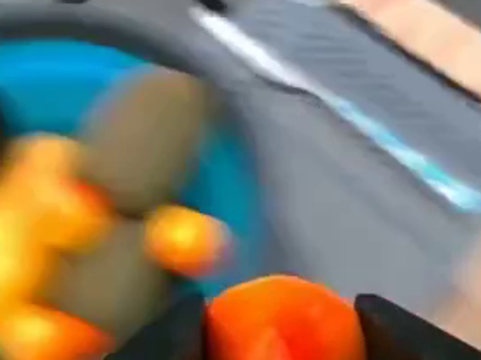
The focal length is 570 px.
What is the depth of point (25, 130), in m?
0.290
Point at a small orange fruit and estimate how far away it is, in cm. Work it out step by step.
Position in the image: (186, 235)
Edge pixels: (147, 228), (223, 254)
Size in the image = √((223 − 147)² + (254 − 228)²) = 80 px
Physical size ≈ 3.6 cm
Depth = focal length × physical size / size in the image = 570 × 3.6 / 80 = 25.6 cm
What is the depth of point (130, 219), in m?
0.257
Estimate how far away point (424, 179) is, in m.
0.347
